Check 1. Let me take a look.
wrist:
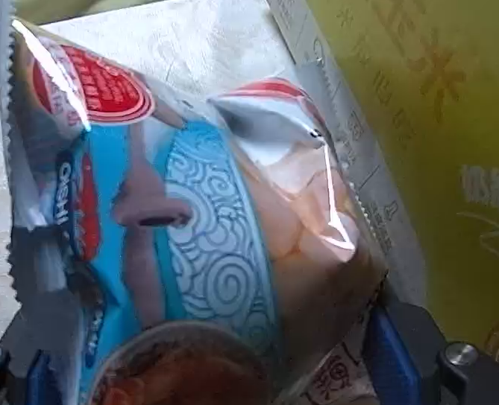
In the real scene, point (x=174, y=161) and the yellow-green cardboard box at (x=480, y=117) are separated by 7.1 cm, point to point.
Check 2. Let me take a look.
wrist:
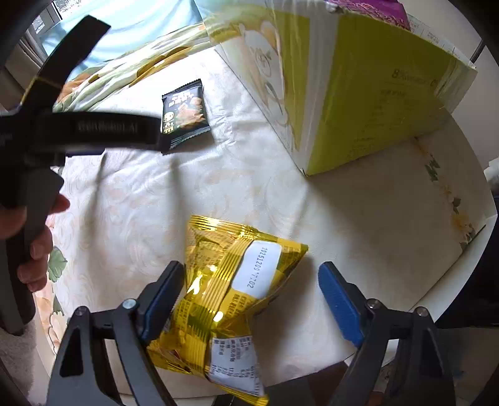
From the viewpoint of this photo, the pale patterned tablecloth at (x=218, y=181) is 16.1 cm away.
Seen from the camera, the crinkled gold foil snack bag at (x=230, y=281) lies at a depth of 9.6 cm.
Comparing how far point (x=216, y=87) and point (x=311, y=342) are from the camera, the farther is point (x=216, y=87).
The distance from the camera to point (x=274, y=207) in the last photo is 15.0 cm.
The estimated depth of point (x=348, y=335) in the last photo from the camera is 7.0 cm.
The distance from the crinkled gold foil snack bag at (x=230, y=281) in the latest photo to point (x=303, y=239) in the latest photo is 6.9 cm.
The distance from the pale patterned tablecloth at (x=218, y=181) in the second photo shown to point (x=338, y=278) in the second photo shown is 11.9 cm.
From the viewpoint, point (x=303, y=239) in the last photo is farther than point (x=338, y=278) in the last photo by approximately 4.4 cm.
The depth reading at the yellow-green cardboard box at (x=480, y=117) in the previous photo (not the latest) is 9.7 cm.
